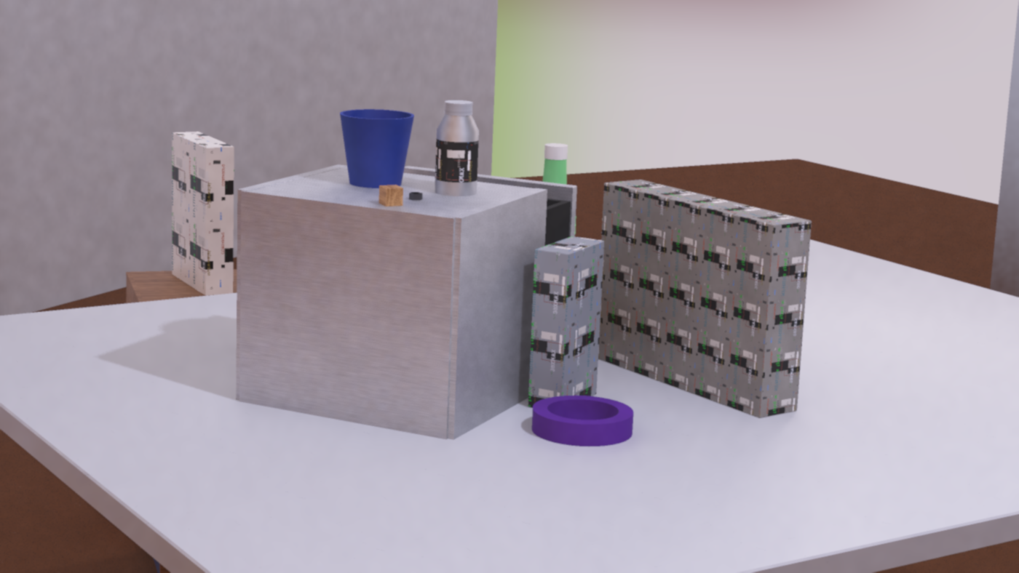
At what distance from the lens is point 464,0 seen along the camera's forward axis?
6981 mm

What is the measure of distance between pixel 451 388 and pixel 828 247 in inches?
49.00

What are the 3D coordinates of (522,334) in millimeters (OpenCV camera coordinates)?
(15, 53, 2070)

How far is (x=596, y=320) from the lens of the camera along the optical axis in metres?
2.103

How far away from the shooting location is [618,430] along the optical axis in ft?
6.396

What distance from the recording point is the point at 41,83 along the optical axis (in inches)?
198.28

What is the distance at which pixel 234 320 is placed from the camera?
7.879 ft

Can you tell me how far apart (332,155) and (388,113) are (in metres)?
4.285

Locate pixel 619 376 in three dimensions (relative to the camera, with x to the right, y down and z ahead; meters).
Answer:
(0.130, 0.106, 2.212)

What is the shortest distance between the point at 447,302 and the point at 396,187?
134mm

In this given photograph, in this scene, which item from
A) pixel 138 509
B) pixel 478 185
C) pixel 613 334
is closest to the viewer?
pixel 138 509

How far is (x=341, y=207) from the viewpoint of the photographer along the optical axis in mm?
1947

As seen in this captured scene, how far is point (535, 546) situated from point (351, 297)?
0.424 m

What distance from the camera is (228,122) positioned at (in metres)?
5.801

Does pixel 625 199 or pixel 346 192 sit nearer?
pixel 346 192

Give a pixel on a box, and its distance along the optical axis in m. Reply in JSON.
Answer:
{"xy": [704, 294], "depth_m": 2.115}

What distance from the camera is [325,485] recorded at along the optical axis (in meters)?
1.788

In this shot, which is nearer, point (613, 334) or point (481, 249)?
point (481, 249)
